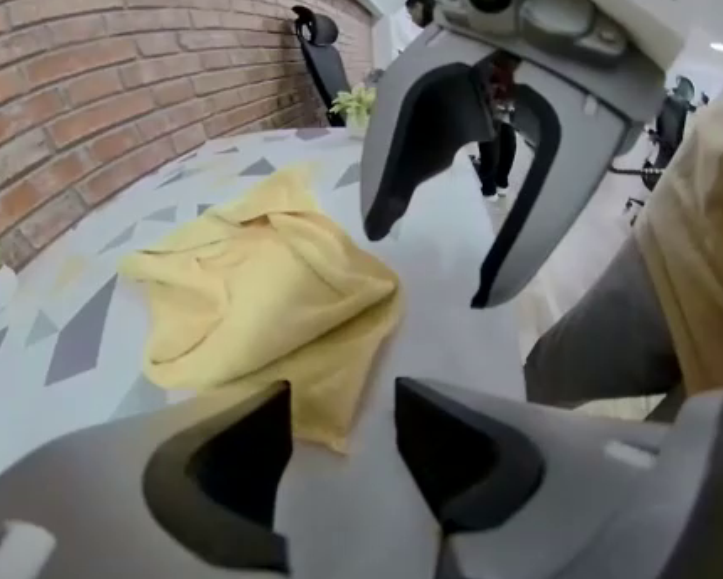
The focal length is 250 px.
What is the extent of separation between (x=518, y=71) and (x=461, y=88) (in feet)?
0.088

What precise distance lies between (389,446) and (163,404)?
11.9 centimetres

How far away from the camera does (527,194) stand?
80 millimetres

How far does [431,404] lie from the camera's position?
76 mm

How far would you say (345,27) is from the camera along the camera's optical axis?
114.3 centimetres

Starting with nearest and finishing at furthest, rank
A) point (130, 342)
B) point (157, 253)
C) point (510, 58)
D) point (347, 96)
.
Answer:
point (510, 58) → point (130, 342) → point (157, 253) → point (347, 96)

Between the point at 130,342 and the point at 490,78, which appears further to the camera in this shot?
the point at 130,342

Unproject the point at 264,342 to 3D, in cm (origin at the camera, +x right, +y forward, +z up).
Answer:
(-5.0, 12.7, -2.9)

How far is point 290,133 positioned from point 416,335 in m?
0.520

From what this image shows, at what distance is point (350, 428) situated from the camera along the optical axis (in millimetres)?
111

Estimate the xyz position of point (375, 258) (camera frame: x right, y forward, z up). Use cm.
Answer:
(1.0, 17.7, 2.2)

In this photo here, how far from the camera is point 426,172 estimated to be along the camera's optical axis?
0.132 m

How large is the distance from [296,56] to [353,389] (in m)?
1.231

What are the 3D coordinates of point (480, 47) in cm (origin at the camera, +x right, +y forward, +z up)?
(5.3, 7.4, 9.9)

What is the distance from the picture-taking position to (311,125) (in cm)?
103.0

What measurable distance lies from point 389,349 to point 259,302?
0.085 meters

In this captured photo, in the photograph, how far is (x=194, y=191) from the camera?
11.84 inches

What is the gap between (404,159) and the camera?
111mm

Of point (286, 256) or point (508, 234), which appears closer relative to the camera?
point (508, 234)

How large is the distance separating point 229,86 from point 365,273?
2.477 feet

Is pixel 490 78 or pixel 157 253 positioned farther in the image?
pixel 157 253

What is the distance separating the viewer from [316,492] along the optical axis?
9.1 cm

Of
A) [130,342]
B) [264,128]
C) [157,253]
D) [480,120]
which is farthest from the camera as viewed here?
[264,128]
